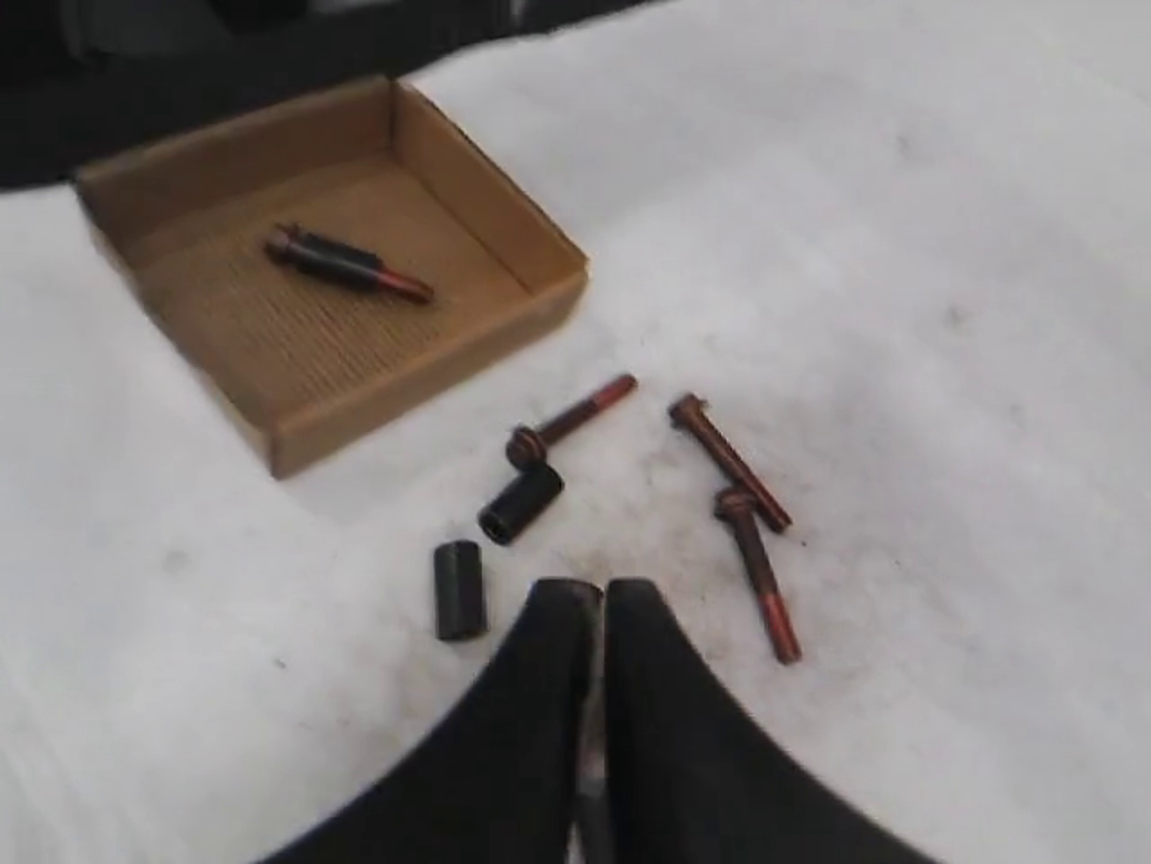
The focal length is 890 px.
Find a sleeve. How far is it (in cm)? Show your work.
Pixel: (459, 589)
Endpoints: (457, 540), (461, 641)
Apparent span = √((461 − 457)² + (641 − 540)²) = 101 px
True span ≈ 3.6 cm
Distance = focal length × true span / apparent span = 890 × 3.6 / 101 = 31.7 cm
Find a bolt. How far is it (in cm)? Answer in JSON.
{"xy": [759, 571], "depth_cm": 35.9}
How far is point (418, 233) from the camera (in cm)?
43.7
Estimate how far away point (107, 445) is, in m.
0.336
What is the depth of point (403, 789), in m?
0.070
